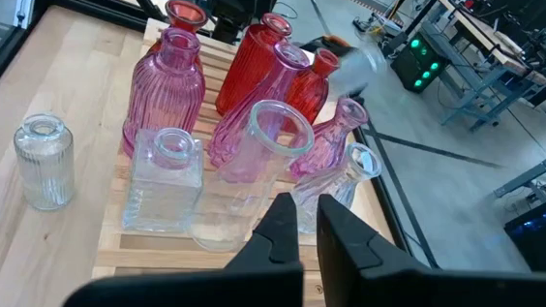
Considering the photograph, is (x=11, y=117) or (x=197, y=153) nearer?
(x=197, y=153)

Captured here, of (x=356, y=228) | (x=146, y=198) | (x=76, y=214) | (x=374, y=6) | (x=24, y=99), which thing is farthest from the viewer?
(x=374, y=6)

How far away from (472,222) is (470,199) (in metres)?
0.249

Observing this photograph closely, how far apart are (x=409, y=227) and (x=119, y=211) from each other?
204.3 centimetres

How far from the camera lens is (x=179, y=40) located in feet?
0.866

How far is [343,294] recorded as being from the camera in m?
0.074

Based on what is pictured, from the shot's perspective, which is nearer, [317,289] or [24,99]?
[317,289]

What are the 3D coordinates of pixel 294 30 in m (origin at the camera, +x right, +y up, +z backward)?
(0.214, 1.193, -3.048)

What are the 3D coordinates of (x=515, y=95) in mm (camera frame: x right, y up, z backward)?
(2477, 593, -3103)

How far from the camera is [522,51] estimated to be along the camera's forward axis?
2.964 metres

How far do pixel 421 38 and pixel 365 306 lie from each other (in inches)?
152.44

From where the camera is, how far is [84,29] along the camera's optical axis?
64.4cm

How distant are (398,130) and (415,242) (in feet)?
3.772

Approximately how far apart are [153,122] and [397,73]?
372.0 centimetres

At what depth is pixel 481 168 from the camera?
2977 mm

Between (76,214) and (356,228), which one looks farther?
(76,214)

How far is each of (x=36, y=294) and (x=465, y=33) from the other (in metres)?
3.911

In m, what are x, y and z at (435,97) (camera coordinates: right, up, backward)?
(1.863, 0.645, -3.535)

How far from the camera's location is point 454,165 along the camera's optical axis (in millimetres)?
2792

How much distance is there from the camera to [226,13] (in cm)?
71.4

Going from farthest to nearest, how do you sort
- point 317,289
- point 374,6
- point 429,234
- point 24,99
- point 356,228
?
point 374,6, point 429,234, point 24,99, point 317,289, point 356,228

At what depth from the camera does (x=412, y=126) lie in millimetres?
2920

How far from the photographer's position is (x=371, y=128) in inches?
101.42
